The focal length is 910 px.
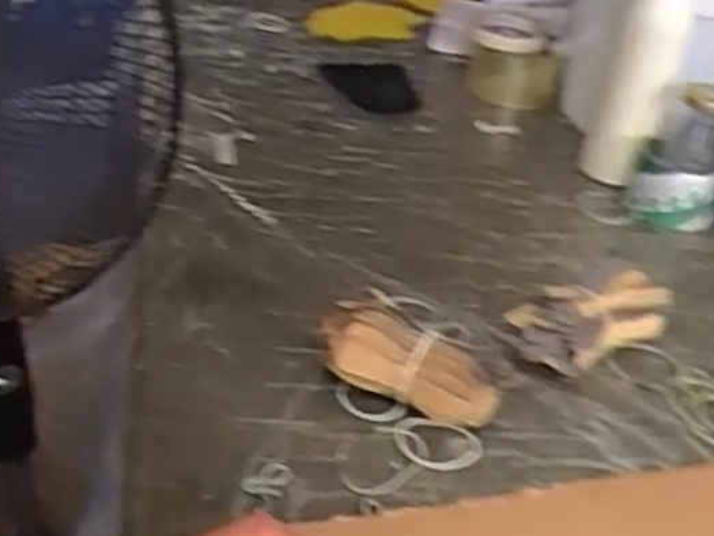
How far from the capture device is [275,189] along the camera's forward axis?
2.690 feet

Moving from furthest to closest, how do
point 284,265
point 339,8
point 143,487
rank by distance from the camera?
point 339,8, point 284,265, point 143,487

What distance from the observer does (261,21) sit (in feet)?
3.81

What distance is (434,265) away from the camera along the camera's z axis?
762 millimetres

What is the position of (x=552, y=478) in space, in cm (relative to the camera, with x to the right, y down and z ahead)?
(12.4, 13.3, 57.7)

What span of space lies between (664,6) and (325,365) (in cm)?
47.5

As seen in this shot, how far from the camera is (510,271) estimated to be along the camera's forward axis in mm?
778

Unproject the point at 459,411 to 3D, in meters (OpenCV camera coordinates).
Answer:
(0.066, 0.093, 0.593)

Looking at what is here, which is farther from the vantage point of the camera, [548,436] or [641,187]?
[641,187]

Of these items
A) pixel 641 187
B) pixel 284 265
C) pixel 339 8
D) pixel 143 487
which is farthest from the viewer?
pixel 339 8

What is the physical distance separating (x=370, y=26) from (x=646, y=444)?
75.1cm

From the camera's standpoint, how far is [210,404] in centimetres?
59.2

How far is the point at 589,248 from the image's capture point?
0.82m

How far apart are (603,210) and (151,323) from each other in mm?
457

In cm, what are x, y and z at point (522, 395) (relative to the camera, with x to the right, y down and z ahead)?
(11.5, 8.8, 63.5)

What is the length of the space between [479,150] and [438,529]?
0.52m

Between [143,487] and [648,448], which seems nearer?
[143,487]

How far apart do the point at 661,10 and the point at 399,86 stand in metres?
0.33

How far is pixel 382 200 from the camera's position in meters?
0.84

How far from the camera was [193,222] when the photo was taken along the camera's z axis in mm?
766

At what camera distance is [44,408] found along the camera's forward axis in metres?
0.89

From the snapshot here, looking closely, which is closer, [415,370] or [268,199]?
[415,370]

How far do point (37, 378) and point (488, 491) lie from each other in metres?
0.50
